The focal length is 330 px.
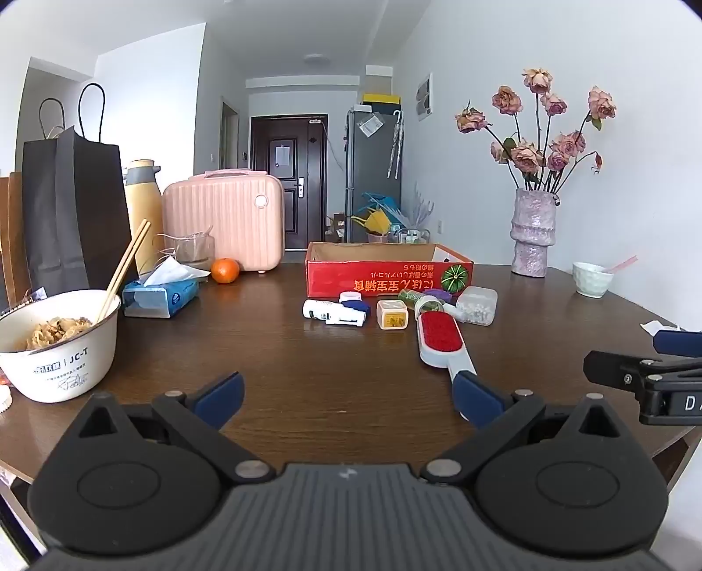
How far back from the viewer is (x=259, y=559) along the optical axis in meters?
0.035

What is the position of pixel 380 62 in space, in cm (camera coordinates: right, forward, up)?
(37.3, 321.8, 276.0)

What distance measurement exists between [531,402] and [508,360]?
34.3 centimetres

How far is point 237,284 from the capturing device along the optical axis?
0.686 m

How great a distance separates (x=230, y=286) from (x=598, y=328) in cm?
74.2

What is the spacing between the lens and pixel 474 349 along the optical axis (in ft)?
1.370

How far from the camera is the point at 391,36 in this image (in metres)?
2.510

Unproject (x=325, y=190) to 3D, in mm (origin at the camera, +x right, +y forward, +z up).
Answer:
(-359, 4823, 1557)

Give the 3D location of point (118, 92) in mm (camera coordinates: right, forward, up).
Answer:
(-2299, 2194, 2001)

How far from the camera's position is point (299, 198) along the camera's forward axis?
4834mm

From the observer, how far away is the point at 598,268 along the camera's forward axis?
68.5cm

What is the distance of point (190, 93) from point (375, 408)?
315.6cm

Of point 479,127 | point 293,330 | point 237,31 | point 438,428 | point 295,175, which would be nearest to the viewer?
point 438,428

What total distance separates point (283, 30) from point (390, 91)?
1508 mm

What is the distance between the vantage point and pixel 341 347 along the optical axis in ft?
1.389

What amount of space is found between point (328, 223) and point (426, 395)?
4775 mm

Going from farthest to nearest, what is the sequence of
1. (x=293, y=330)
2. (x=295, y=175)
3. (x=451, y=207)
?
(x=295, y=175)
(x=451, y=207)
(x=293, y=330)

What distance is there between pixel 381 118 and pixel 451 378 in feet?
10.688

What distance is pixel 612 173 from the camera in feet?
2.100

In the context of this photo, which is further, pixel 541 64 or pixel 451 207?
pixel 451 207

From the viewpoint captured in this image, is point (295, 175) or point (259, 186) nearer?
point (259, 186)

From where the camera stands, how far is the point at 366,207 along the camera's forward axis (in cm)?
308.8

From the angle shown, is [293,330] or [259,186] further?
[259,186]
